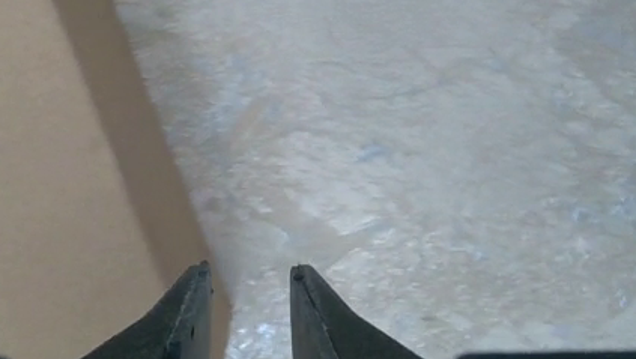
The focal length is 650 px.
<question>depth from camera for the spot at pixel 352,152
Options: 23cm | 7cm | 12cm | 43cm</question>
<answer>23cm</answer>
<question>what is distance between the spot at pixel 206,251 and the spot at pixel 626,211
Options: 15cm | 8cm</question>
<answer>15cm</answer>
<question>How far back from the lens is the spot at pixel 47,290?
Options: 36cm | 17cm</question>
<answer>17cm</answer>
